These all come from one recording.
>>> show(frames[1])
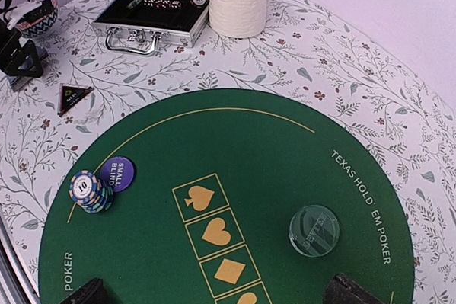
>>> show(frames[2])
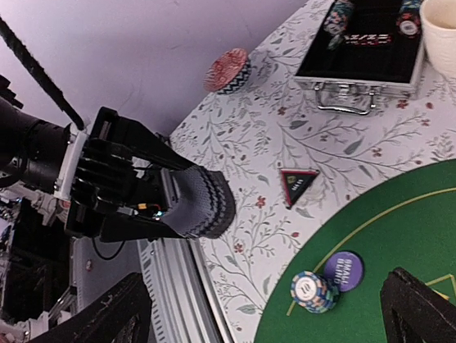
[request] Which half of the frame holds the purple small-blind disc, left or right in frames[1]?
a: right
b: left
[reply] b
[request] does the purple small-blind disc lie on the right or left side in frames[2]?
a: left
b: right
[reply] b
